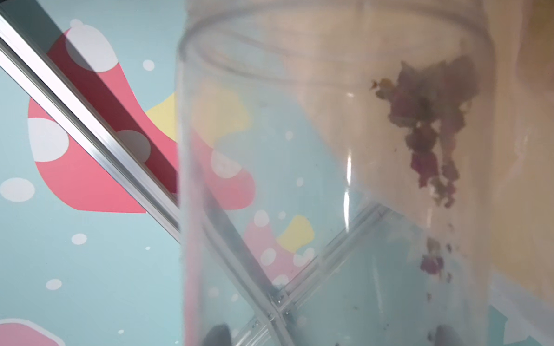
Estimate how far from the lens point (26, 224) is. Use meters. ~0.422 meters
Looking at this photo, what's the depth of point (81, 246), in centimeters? ~45.3 centimeters
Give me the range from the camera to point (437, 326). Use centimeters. ~13.5 centimeters
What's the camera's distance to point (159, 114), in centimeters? ~42.6 centimeters
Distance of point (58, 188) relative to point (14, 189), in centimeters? ~3.7 centimeters
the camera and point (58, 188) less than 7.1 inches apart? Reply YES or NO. NO
